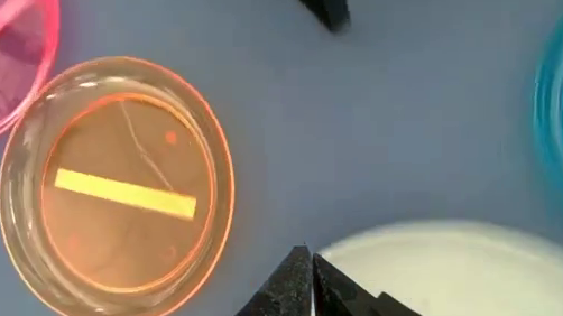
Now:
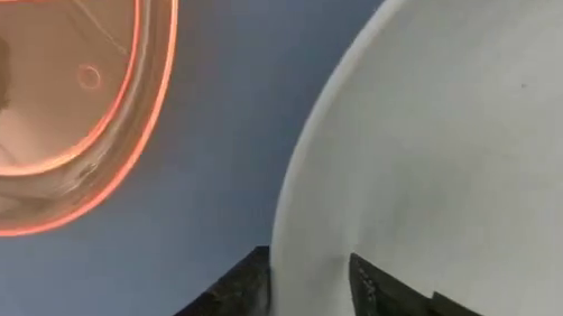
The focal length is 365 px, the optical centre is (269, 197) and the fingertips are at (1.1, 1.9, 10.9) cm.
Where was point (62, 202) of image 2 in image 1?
[151, 312]
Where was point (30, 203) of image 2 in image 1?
[133, 309]
